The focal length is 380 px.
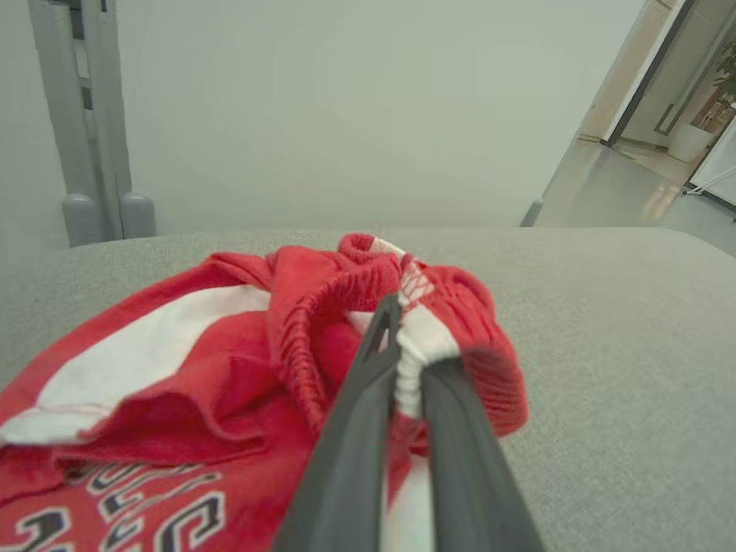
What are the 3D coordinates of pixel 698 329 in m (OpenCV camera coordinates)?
(0.344, 0.056, 0.363)

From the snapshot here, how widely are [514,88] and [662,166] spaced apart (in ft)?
10.961

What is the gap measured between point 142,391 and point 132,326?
0.036 m

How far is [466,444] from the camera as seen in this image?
0.202 ft

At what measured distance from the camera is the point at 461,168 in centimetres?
79.3

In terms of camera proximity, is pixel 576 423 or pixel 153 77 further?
pixel 153 77

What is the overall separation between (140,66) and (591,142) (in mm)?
3601

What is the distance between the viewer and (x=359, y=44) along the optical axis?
0.549 metres

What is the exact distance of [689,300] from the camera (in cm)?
41.3

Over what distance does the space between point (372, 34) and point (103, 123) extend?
382 mm

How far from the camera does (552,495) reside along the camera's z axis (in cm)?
18.9

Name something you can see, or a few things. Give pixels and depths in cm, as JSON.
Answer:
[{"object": "clothing", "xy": [210, 369], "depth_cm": 11.2}, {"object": "seat", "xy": [669, 369], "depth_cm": 29.4}]

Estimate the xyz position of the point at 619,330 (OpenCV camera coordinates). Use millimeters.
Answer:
(228, 49, 325)

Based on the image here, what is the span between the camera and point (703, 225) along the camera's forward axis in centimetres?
210.9

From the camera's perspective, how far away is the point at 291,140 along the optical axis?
1.963ft

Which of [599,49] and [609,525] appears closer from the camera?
[609,525]

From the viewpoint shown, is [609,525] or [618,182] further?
[618,182]

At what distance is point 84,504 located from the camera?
0.091 metres
